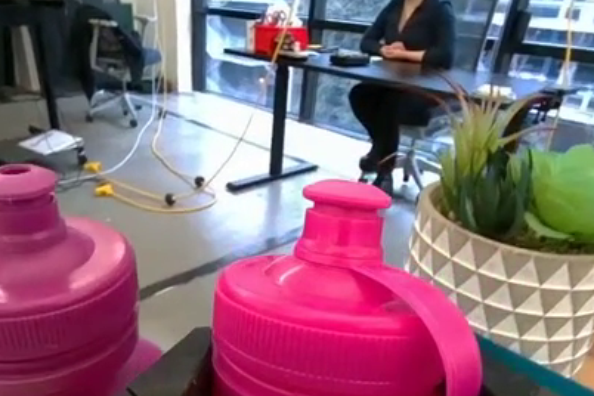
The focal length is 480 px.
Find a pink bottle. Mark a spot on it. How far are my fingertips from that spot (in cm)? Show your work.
Where the fingertips would meet: pixel (304, 350), depth ~ 11.0 cm
Pink bottle: pixel (333, 367), depth ~ 7.6 cm
Ahead = object depth - fingertip depth = 7.6 - 11.0 = -3.4 cm
Right of the fingertips ~ 0.2 cm
Down from the fingertips ~ -0.3 cm
Total distance = sqrt(ahead**2 + right**2 + down**2) = sqrt((-3.4)**2 + 0.2**2 + (-0.3)**2) = 3.4 cm
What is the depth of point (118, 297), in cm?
10.6
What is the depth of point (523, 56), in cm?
278.3
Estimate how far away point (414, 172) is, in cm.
310.8
